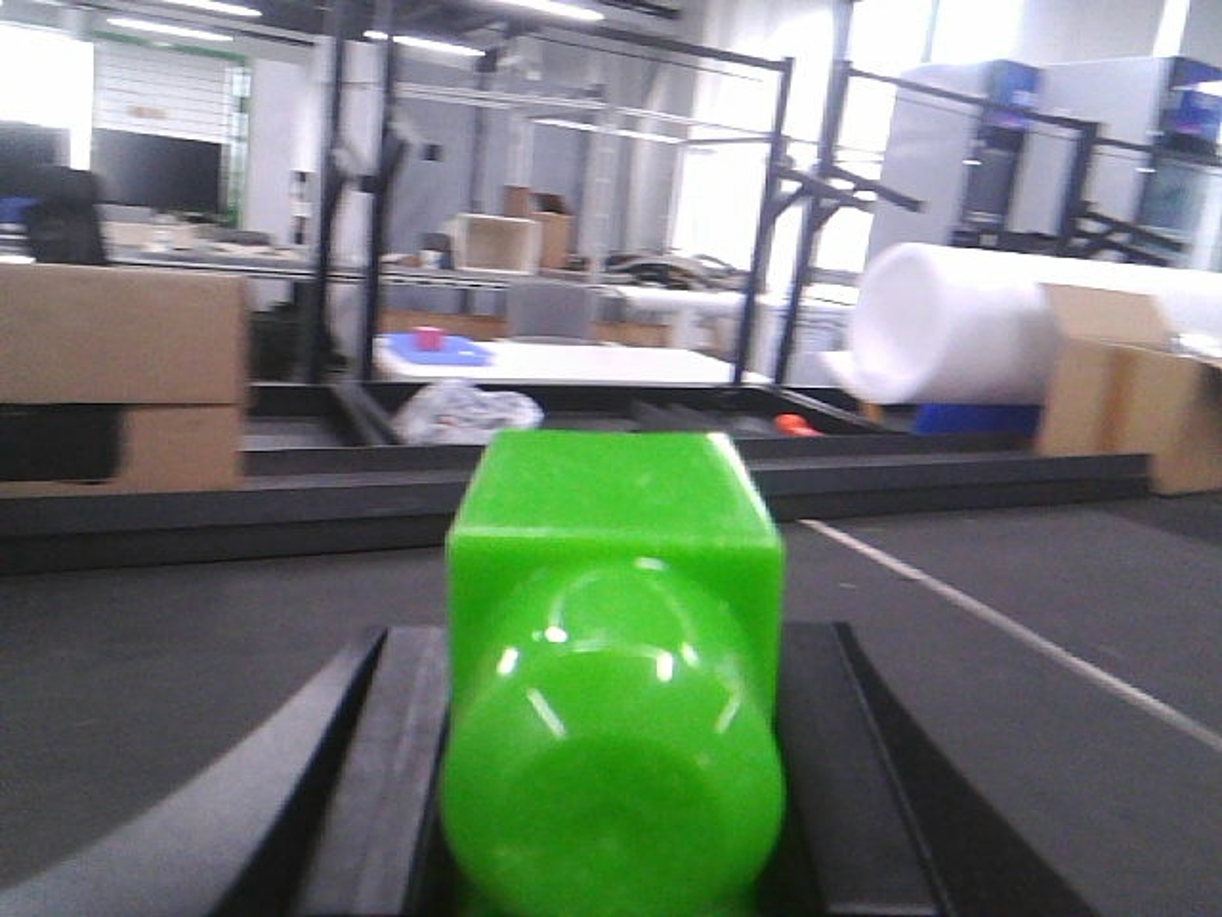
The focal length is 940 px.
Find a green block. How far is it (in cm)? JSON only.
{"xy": [615, 554], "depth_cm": 9.7}
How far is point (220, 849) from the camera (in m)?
0.08
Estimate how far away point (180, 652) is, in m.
0.77
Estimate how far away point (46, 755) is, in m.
0.63
